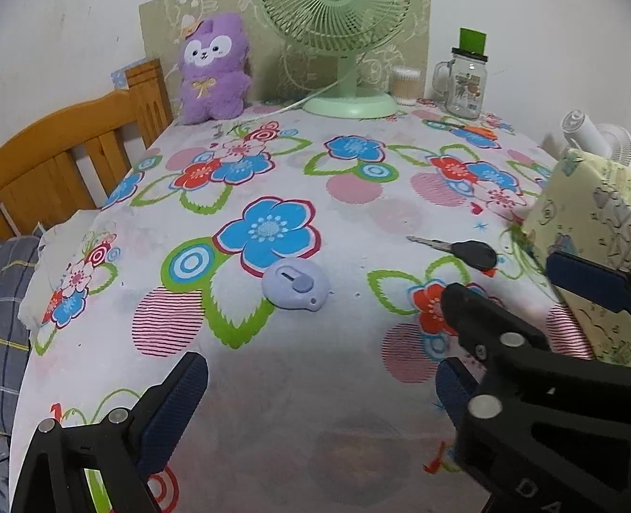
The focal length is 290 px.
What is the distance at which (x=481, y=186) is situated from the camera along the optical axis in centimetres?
28.0

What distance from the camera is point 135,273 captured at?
0.203 metres

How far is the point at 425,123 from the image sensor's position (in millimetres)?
423

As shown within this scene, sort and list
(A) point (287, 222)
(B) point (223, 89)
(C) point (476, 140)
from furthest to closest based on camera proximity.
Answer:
(B) point (223, 89), (C) point (476, 140), (A) point (287, 222)

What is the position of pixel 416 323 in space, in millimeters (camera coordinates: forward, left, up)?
(165, -61, -40)

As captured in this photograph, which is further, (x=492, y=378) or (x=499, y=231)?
(x=499, y=231)

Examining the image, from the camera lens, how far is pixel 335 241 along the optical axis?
219mm

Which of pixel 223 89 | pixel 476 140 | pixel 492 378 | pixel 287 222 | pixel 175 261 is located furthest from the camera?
pixel 223 89

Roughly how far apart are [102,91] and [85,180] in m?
0.248

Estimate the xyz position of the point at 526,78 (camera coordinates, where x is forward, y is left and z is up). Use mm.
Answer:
(505, -549, 481)

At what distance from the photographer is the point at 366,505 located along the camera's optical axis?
0.095 metres

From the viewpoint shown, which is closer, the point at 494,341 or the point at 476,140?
the point at 494,341

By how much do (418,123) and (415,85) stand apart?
0.136m

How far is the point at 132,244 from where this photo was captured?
229mm

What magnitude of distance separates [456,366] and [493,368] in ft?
0.072

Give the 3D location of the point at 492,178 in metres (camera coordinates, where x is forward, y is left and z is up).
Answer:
(0.295, -0.211, 0.097)

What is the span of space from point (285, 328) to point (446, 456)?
0.116 metres

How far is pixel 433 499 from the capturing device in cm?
9.2

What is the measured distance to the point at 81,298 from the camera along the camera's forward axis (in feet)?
0.608

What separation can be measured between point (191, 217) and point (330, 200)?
12.8cm

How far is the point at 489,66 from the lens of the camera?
49.8cm

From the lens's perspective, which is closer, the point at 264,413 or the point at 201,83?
the point at 264,413

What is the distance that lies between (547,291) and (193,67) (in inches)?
22.70
